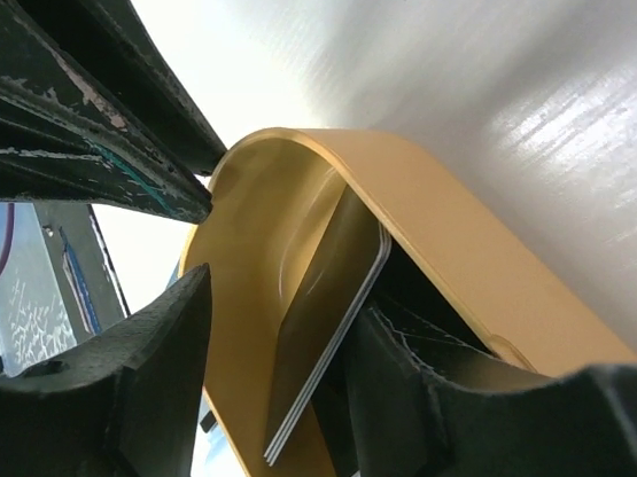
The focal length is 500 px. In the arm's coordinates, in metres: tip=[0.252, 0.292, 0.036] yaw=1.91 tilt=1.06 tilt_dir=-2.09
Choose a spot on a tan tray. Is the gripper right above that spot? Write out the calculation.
Tan tray: pixel (286, 170)
Where the gripper would land: (303, 267)
Offset right in the image ≈ -0.002 m
Offset up in the image ≈ 0.031 m
Image right, in the arm's axes = (cos(yaw), sin(yaw)) = (cos(1.91), sin(1.91)) = (-0.333, 0.943)
Image up, in the arm's axes = (-sin(yaw), cos(yaw)) = (-0.943, -0.333)
Move = offset right × image right + offset up × image up = -0.002 × (-0.333, 0.943) + 0.031 × (-0.943, -0.333) = (-0.029, -0.012) m
New position = tip + move = (0.252, 0.292) + (-0.029, -0.012) = (0.223, 0.280) m
Length of the move = √((-0.029)² + (-0.012)²) = 0.031 m
Lined up (within 0.02 m)? 0.031 ≥ 0.02, so no
